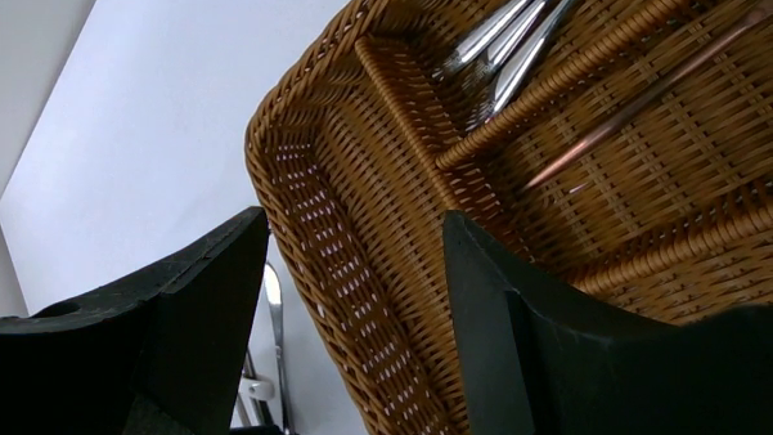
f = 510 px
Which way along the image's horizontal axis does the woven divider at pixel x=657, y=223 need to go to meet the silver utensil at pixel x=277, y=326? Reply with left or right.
left
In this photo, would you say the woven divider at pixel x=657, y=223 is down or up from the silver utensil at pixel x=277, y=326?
up
